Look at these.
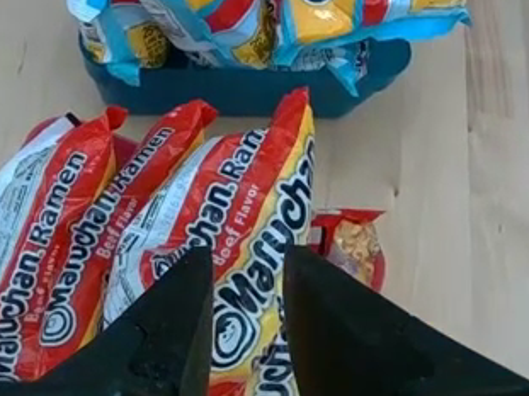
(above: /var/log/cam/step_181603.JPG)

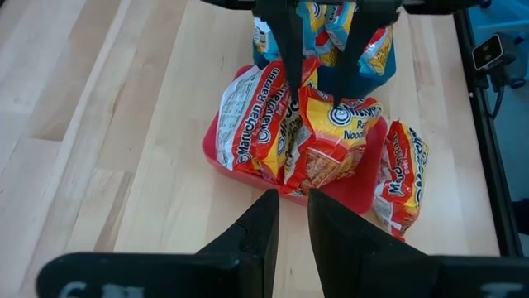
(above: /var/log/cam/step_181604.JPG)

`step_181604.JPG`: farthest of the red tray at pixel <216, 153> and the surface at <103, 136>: the surface at <103, 136>
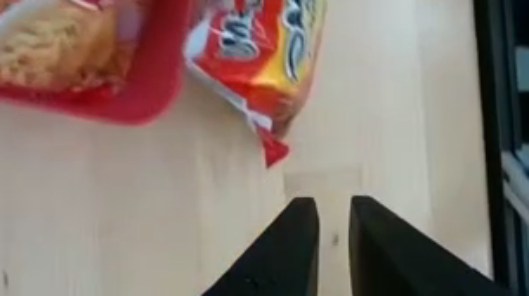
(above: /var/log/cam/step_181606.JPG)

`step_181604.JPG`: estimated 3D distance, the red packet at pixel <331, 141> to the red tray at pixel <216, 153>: 110 millimetres
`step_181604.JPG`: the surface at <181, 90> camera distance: 364 millimetres
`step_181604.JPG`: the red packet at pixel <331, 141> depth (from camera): 241 millimetres
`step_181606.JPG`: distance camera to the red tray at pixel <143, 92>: 205 millimetres
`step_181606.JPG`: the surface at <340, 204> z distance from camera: 309 millimetres
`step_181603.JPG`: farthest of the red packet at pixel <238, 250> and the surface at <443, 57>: the surface at <443, 57>
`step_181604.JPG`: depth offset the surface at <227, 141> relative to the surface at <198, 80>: -124 millimetres
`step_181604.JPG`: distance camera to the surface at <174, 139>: 338 millimetres
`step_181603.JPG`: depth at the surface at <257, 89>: 313 millimetres
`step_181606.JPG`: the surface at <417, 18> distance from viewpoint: 330 millimetres
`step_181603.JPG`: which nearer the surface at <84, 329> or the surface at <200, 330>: the surface at <200, 330>
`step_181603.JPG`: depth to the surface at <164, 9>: 242 millimetres
